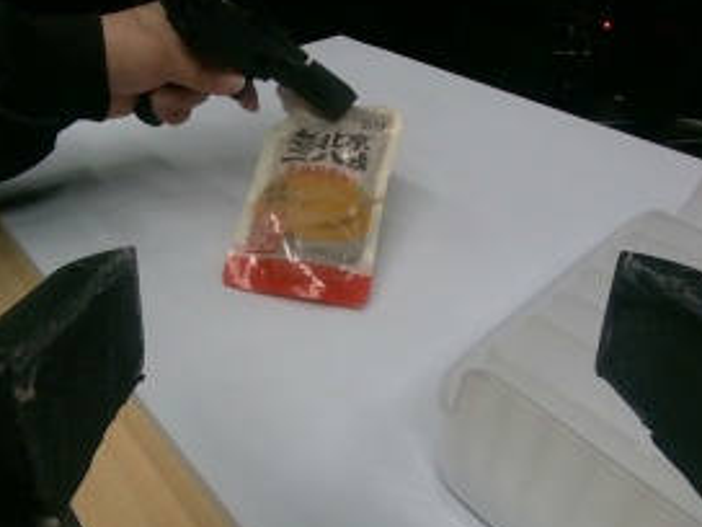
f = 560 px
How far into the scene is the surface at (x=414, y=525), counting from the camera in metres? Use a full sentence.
The scene depth at the surface at (x=414, y=525) is 0.238 meters.

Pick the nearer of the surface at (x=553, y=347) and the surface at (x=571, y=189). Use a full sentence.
Comparing the surface at (x=553, y=347) with the surface at (x=571, y=189), the nearer to the camera is the surface at (x=553, y=347).

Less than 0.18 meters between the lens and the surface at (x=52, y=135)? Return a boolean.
false

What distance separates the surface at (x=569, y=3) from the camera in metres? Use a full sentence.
Along the camera's viewing axis, the surface at (x=569, y=3) is 1.787 meters out.

